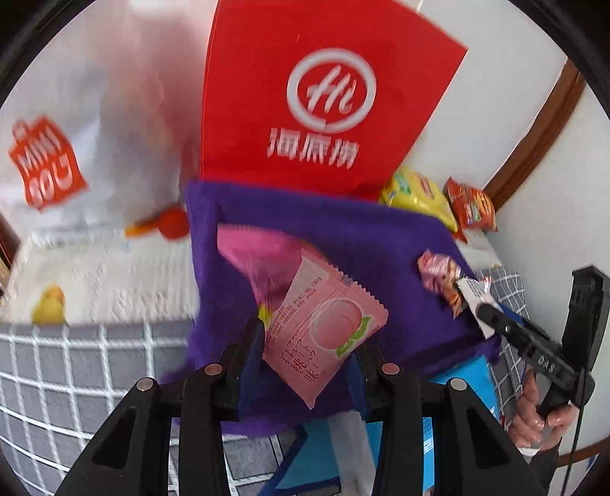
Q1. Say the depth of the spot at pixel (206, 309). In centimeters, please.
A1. 15.2 centimeters

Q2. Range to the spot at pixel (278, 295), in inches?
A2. 6.0 inches

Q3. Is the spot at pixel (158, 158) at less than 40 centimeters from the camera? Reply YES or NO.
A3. YES

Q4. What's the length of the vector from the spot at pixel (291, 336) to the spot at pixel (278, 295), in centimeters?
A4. 5.3 centimeters

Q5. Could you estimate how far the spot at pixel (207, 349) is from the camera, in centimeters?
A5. 13.6 centimeters

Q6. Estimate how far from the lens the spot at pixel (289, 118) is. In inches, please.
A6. 7.3 inches

